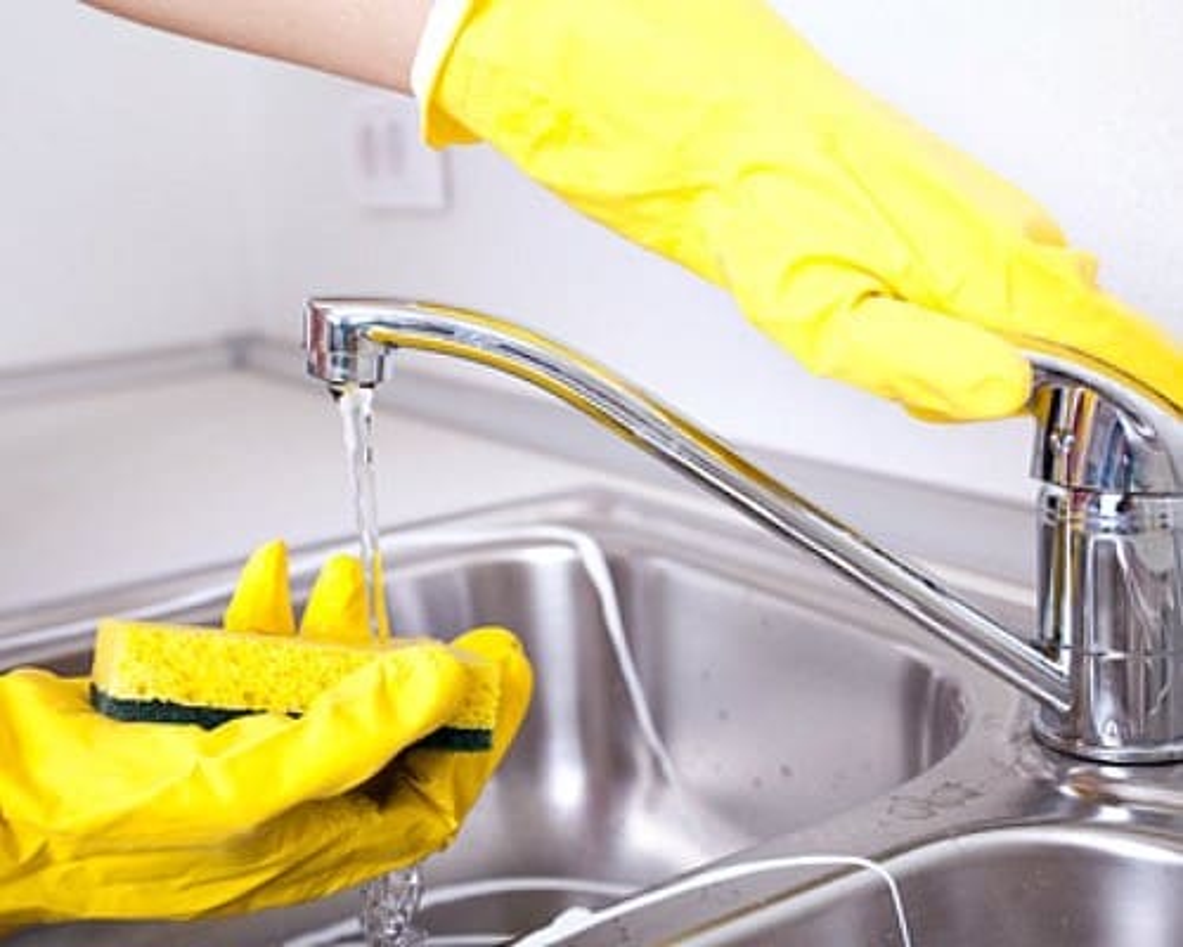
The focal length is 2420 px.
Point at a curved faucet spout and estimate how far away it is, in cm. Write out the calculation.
Position in the image: (668, 441)
Opposite edges: (320, 299), (1065, 683)
Size in pixels = √((1065 - 320)² + (683 - 299)²) = 838 px
True size ≈ 20.6 cm
Depth = focal length · true size / size in pixels = 2420 · 20.6 / 838 = 59.5 cm
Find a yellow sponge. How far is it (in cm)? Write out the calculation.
Position in the image: (261, 659)
Opposite edges: (95, 654), (493, 668)
Size in pixels = √((493 - 95)² + (668 - 654)²) = 398 px
True size ≈ 10.6 cm
Depth = focal length · true size / size in pixels = 2420 · 10.6 / 398 = 64.5 cm
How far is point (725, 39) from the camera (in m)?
0.589
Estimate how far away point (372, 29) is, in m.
0.639
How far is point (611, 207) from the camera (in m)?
0.602
